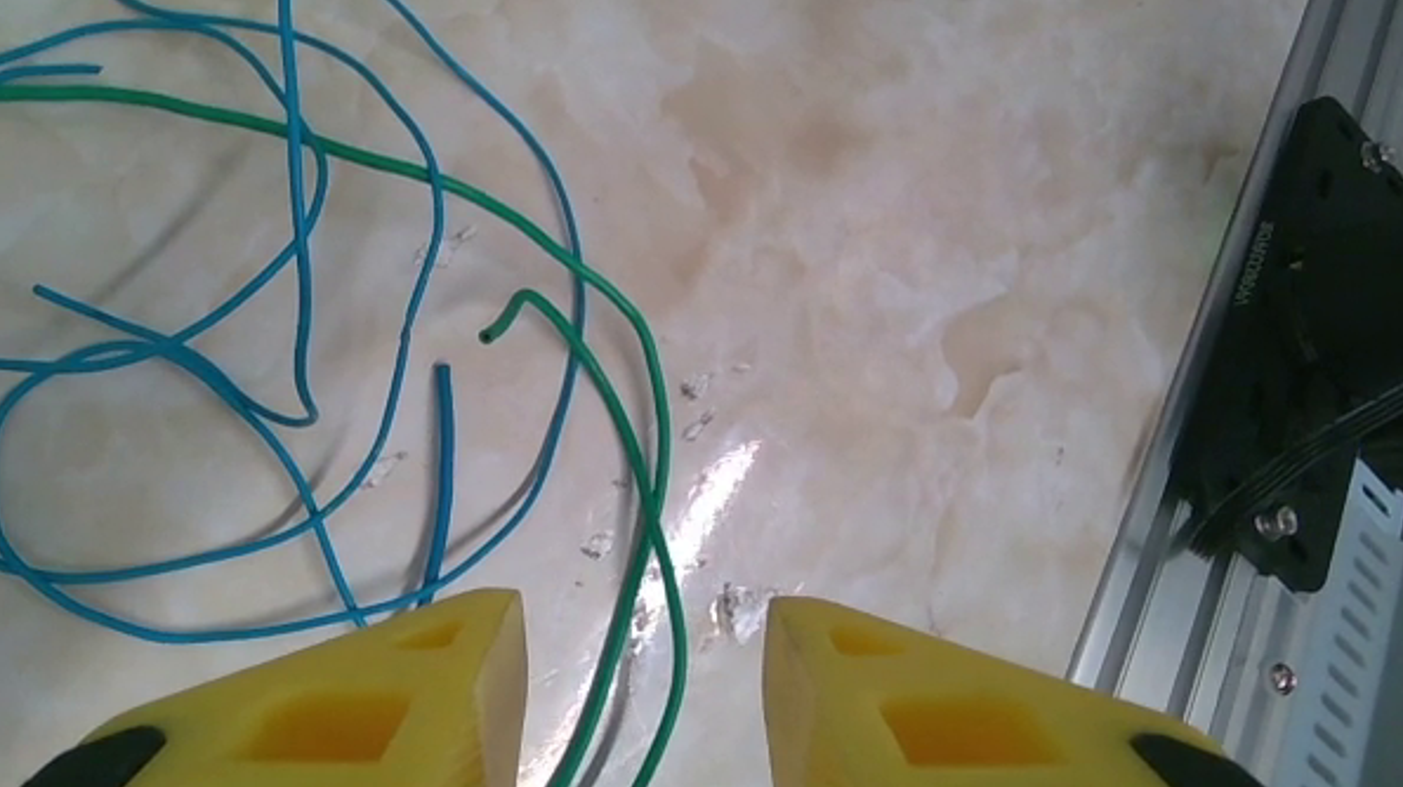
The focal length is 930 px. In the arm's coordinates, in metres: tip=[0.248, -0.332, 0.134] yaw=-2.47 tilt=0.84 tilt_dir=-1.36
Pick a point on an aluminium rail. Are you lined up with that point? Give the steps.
Aluminium rail: at (1158, 594)
Where the gripper would land if lowered vertically: (402, 596)
Gap right in the image ≈ 0.235 m
Gap up in the image ≈ -0.002 m
Image right, in the arm's axes = (cos(yaw), sin(yaw)) = (cos(-2.47), sin(-2.47)) = (-0.783, -0.622)
Image up, in the arm's axes = (-sin(yaw), cos(yaw)) = (0.622, -0.783)
Move = gap right × image right + gap up × image up = 0.235 × (-0.783, -0.622) + (-0.002) × (0.622, -0.783) = (-0.185, -0.145) m
Target = tip + move = (0.248, -0.332) + (-0.185, -0.145) = (0.063, -0.477) m
Distance to move = √((-0.185)² + (-0.145)²) = 0.235 m
Lined up (within 0.02 m)? 0.235 ≥ 0.02, so no
